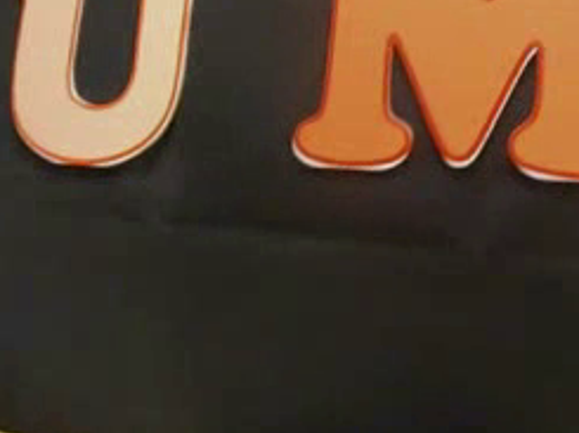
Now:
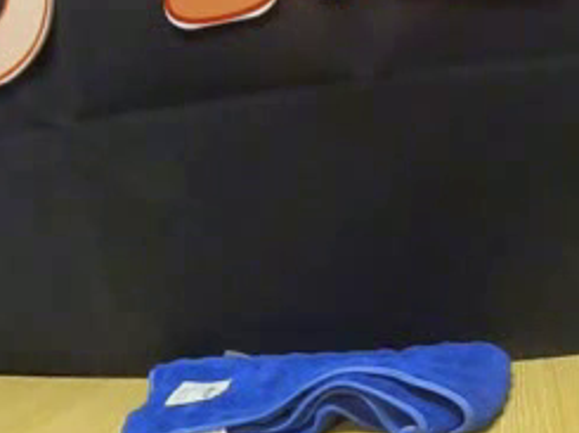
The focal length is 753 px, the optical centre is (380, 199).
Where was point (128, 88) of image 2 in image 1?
[230, 203]
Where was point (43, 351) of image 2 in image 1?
[74, 428]
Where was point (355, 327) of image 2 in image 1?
out of view
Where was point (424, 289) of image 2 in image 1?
out of view
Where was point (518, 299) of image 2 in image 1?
out of view
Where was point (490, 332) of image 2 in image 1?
out of view
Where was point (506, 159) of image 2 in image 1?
out of view
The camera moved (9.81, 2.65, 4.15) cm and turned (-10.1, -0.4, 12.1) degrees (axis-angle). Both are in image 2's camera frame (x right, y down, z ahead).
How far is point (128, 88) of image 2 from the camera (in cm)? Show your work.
Match in image 1: (230, 203)
Lens distortion: too large to triangulate
Depth by eye: about 72.5 cm
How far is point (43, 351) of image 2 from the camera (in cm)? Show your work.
Match in image 1: (74, 428)
Lens distortion: too large to triangulate
Depth by eye: about 80.5 cm
